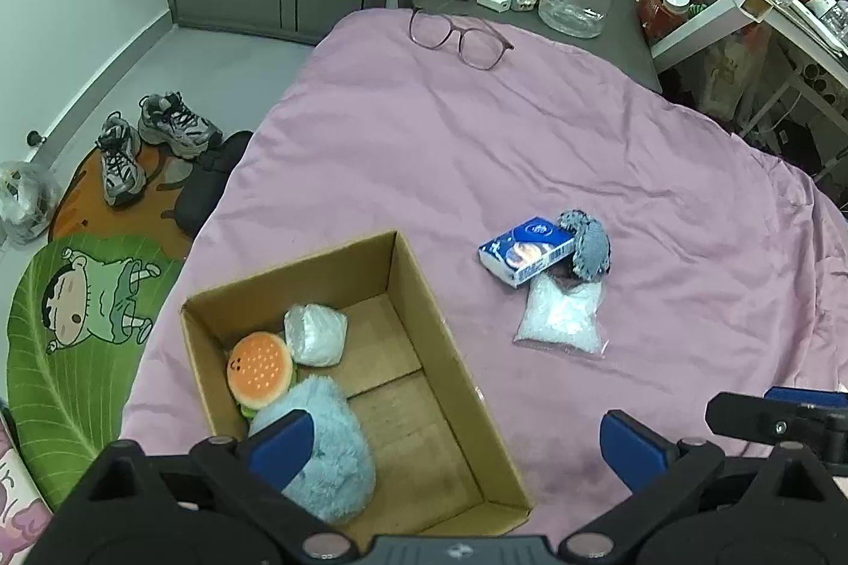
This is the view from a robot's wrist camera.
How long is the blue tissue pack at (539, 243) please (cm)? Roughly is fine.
8 centimetres
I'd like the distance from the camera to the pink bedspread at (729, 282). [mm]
449 millimetres
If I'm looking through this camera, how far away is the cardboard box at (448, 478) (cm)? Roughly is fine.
32 centimetres
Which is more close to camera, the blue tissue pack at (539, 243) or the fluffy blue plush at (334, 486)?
The fluffy blue plush
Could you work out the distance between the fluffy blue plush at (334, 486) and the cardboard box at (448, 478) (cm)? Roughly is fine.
10 centimetres
